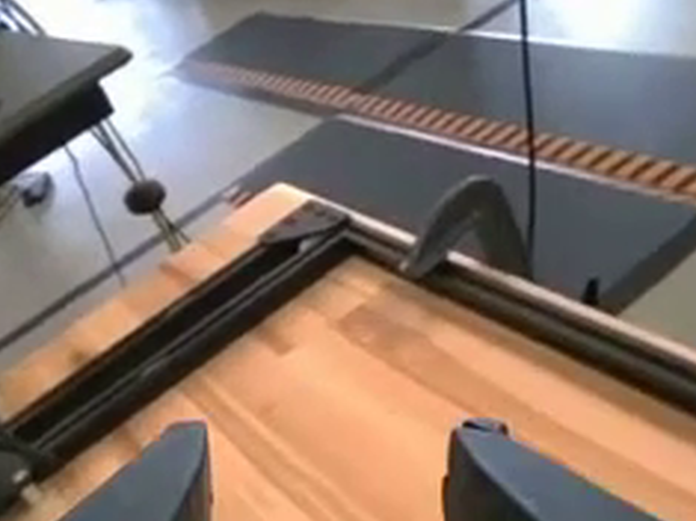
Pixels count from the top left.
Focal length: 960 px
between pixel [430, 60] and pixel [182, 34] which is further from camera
pixel [182, 34]
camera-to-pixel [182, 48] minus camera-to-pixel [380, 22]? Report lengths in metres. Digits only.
0.70
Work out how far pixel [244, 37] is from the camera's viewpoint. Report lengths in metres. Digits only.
4.26
